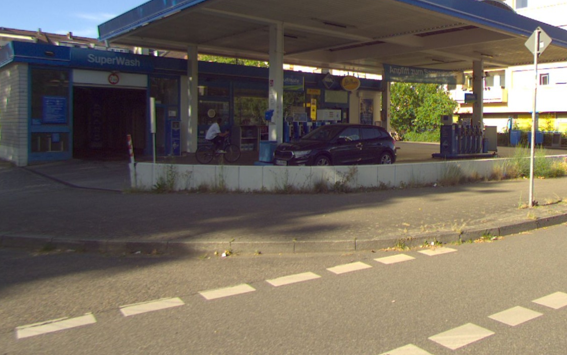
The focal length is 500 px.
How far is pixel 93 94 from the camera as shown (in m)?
26.7

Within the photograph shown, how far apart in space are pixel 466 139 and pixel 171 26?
44.4 ft

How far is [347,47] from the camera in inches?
947

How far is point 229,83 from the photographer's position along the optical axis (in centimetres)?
2288

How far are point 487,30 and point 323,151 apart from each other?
8871 millimetres

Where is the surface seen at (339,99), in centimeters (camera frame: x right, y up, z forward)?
(305, 405, 2667)

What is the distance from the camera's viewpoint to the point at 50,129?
1904 cm

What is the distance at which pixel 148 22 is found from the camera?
669 inches

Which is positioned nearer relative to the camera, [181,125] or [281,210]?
[281,210]

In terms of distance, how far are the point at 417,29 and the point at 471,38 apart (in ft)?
10.3

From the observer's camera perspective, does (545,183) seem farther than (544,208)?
Yes

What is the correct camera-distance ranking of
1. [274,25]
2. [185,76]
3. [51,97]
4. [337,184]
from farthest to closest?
[185,76] → [51,97] → [274,25] → [337,184]

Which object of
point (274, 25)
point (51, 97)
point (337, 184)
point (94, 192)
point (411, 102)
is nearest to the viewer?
point (337, 184)

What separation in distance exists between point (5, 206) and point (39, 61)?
1051 centimetres

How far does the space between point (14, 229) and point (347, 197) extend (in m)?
5.32

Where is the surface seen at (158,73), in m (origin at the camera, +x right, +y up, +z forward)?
(-5.04, 4.13, 21.01)

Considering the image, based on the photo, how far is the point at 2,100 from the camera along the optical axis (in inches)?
832

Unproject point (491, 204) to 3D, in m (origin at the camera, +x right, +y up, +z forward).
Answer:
(3.81, -0.49, 8.73)

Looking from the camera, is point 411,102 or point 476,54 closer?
point 476,54

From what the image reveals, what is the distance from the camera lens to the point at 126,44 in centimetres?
2155

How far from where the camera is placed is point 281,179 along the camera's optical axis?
420 inches

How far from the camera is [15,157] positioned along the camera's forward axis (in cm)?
1898

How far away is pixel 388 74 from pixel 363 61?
7782 mm
